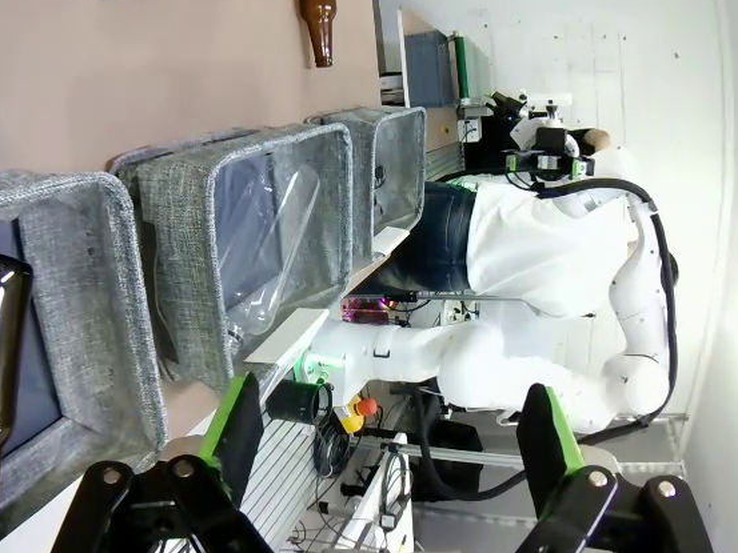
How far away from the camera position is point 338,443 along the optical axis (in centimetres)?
109.0

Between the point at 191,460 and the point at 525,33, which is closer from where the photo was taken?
the point at 191,460

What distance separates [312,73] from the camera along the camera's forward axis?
2.279ft

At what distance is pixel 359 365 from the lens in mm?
947

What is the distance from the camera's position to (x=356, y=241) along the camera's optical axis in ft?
2.325

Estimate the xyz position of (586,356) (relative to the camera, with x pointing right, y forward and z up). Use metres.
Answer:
(1.732, 3.558, -0.637)

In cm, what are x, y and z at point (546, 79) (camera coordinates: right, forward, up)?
(126.0, 307.7, 139.4)

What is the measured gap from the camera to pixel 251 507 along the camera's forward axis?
2.668ft

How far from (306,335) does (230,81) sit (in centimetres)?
30.6

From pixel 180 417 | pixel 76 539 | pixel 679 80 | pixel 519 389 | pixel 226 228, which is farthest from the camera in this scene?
pixel 679 80

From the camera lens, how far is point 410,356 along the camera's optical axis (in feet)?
3.033

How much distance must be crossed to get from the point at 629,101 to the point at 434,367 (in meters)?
2.967

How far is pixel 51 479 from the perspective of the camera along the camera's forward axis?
0.287 metres

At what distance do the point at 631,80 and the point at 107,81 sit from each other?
3.444 m

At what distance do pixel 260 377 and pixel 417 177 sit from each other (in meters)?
0.596

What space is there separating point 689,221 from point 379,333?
3.113 metres

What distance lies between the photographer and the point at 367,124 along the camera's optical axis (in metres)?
0.649

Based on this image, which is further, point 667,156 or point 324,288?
point 667,156

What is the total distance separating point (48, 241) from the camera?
0.946 ft

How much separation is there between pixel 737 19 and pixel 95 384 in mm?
3692

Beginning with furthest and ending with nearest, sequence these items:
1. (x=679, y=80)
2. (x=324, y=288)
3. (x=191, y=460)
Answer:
(x=679, y=80)
(x=324, y=288)
(x=191, y=460)

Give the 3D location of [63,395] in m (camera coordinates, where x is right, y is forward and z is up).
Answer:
(-0.234, 0.313, -0.092)
